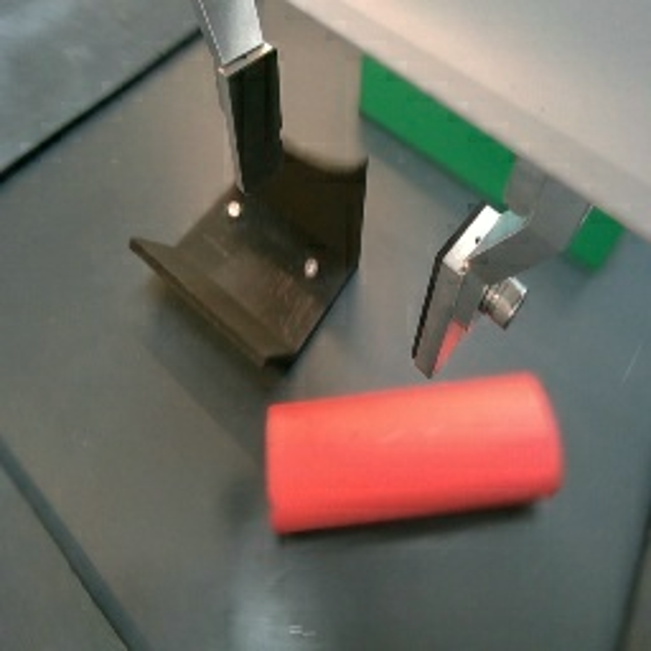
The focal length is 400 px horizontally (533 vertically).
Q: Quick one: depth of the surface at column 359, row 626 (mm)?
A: 201 millimeters
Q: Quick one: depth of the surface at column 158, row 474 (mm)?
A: 235 millimeters
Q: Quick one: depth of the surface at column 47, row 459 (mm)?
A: 240 millimeters
